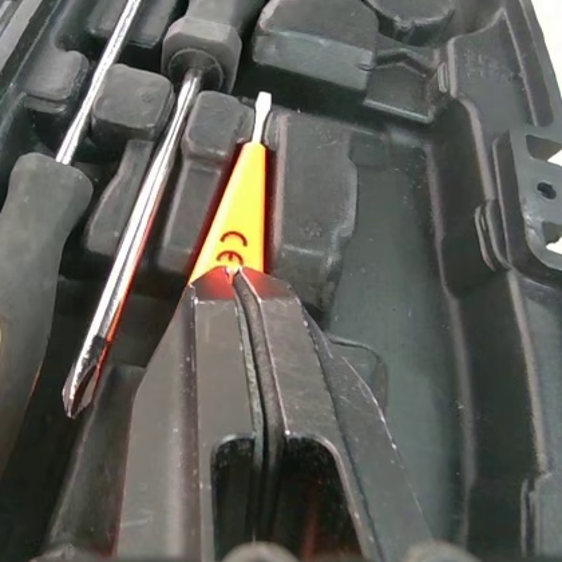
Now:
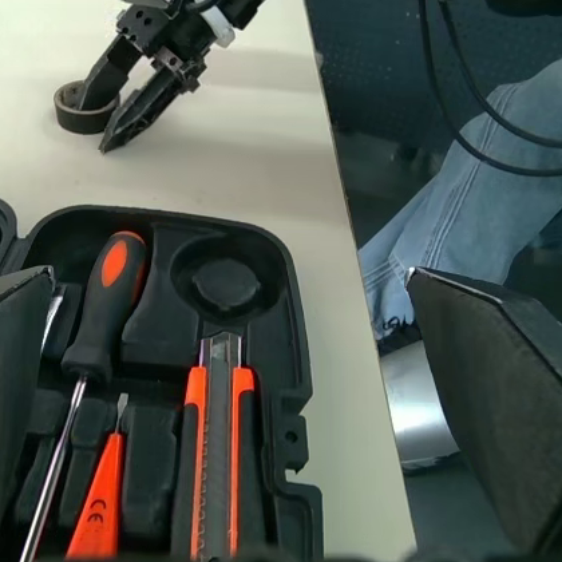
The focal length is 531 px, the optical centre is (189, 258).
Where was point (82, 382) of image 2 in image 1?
[194, 76]
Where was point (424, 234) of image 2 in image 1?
hidden
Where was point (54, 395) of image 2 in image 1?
[155, 78]
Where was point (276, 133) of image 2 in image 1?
out of view
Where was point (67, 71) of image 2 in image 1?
out of view
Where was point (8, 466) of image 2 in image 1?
on the gripper
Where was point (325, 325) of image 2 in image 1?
hidden
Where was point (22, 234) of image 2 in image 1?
out of view
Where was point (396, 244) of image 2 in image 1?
hidden
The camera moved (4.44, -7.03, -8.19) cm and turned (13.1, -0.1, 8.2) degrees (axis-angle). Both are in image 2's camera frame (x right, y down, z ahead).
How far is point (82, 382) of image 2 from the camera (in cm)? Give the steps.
In image 1: (194, 76)
Lens distortion: small
Corrected for the turn = (194, 76) rotated by (-13.1, 0.1, -8.2) degrees = (178, 205)
Parallax in y = 205 - 382 = -177 px
Pixels from centre = 205 - 258 = -53 px
Depth = (focal length × move down - pixels from centre × move ahead) / parallax = (531 × (-7.03) - (-53) × (-8.19)) / (-177) = (-3732.93 - 434.07) / (-177) = -4167 / (-177) = 23.5 cm
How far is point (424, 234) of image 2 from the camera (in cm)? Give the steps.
In image 1: hidden, so can't triangulate
Depth by eye ≈ 78.1 cm
